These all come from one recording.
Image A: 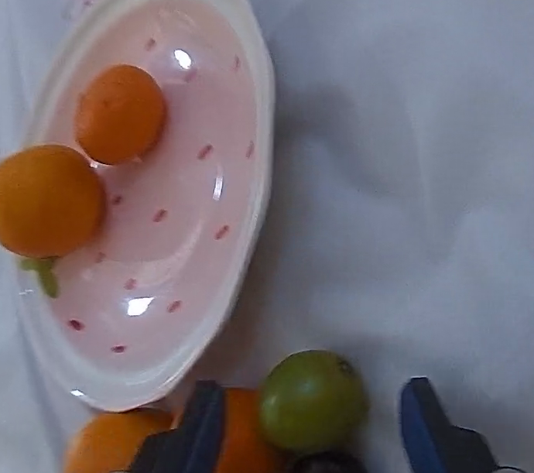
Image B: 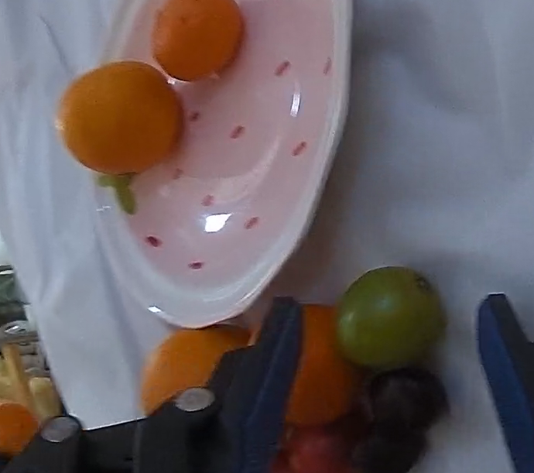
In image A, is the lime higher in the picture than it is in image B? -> no
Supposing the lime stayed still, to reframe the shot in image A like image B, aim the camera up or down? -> down
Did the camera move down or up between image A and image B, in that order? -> down
